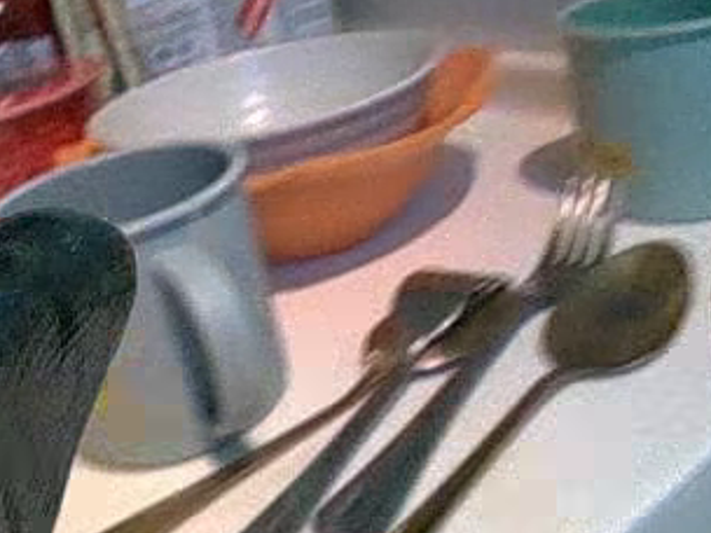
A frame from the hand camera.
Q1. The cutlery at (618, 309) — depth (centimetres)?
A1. Looking through the camera, the cutlery at (618, 309) is about 31.1cm away.

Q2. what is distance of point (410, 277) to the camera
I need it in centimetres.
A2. Along the camera's viewing axis, point (410, 277) is 35.2cm out.

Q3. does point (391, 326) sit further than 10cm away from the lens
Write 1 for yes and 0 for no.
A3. 1

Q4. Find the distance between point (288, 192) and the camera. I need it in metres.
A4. From where the picture was taken, point (288, 192) is about 0.360m away.

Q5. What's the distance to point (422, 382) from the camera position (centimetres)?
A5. From the lens, point (422, 382) is about 30.3cm away.

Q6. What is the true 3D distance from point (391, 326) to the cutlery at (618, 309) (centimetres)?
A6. The Euclidean distance from point (391, 326) to the cutlery at (618, 309) measures 7.5cm.

